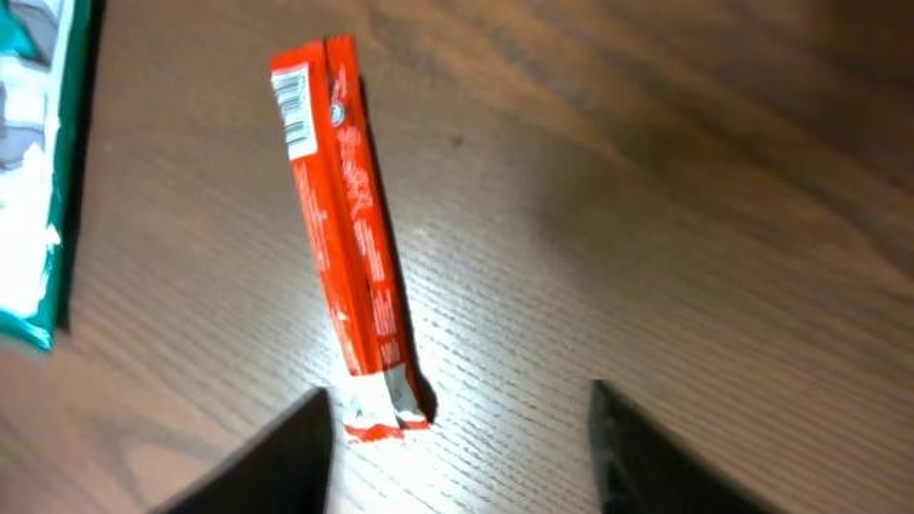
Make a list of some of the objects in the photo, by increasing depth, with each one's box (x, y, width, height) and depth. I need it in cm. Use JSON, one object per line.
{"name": "red stick packet", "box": [271, 36, 157, 405], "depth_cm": 16.8}
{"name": "green and white package", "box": [0, 0, 91, 350], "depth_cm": 18.5}

